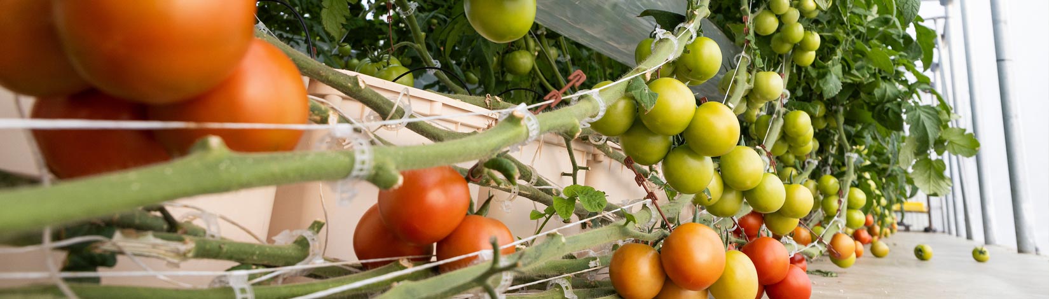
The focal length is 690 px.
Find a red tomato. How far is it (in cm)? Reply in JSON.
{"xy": [243, 105], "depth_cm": 31.9}
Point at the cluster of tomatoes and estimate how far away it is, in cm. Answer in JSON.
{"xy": [427, 222], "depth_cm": 47.2}
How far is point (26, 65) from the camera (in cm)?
30.5
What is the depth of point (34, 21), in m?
0.303
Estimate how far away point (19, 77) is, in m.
0.307
